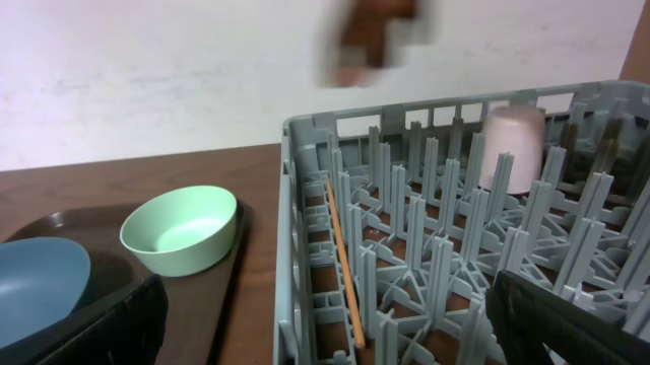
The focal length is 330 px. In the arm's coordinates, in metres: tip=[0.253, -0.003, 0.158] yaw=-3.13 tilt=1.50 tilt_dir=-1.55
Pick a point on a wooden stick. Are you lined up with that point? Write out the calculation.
Wooden stick: at (352, 305)
Spot straight below the gripper: below the picture
Error right in the picture ≈ 0.008 m
Error up in the picture ≈ 0.124 m
Picture right, in the arm's axes = (cos(yaw), sin(yaw)) = (cos(-3.13), sin(-3.13)) = (-1.000, -0.012)
Picture up, in the arm's axes = (-sin(yaw), cos(yaw)) = (0.012, -1.000)
Move = error right × picture right + error up × picture up = 0.008 × (-1.000, -0.012) + 0.124 × (0.012, -1.000) = (-0.007, -0.124) m
Target = tip + move = (0.253, -0.003) + (-0.007, -0.124) = (0.246, -0.127) m
Length of the move = √((-0.007)² + (-0.124)²) = 0.124 m
Lined up (within 0.02 m)? 0.124 ≥ 0.02, so no
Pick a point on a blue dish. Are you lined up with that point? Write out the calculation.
Blue dish: at (44, 262)
Spot straight below the gripper: below the picture
Error right in the picture ≈ -0.307 m
Error up in the picture ≈ 0.190 m
Picture right, in the arm's axes = (cos(yaw), sin(yaw)) = (cos(-3.13), sin(-3.13)) = (-1.000, -0.012)
Picture up, in the arm's axes = (-sin(yaw), cos(yaw)) = (0.012, -1.000)
Move = error right × picture right + error up × picture up = -0.307 × (-1.000, -0.012) + 0.190 × (0.012, -1.000) = (0.309, -0.186) m
Target = tip + move = (0.253, -0.003) + (0.309, -0.186) = (0.562, -0.189) m
Length of the move = √(0.309² + (-0.186)²) = 0.361 m
Lined up (within 0.02 m)? 0.361 ≥ 0.02, so no
